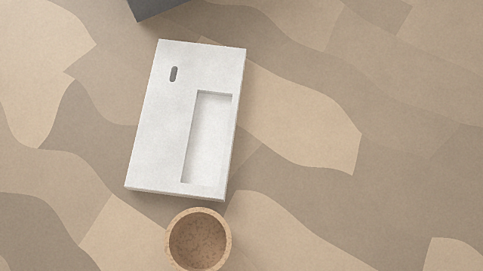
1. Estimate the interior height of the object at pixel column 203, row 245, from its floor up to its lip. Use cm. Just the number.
2
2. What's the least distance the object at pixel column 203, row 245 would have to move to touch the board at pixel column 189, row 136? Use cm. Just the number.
1
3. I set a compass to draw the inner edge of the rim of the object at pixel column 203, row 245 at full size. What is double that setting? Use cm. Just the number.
4
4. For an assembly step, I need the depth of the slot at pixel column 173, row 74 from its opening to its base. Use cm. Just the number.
1
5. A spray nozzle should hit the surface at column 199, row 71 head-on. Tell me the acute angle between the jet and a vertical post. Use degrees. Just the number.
0
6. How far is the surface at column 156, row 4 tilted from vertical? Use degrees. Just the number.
0
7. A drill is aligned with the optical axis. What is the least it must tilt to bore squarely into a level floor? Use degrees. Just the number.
18
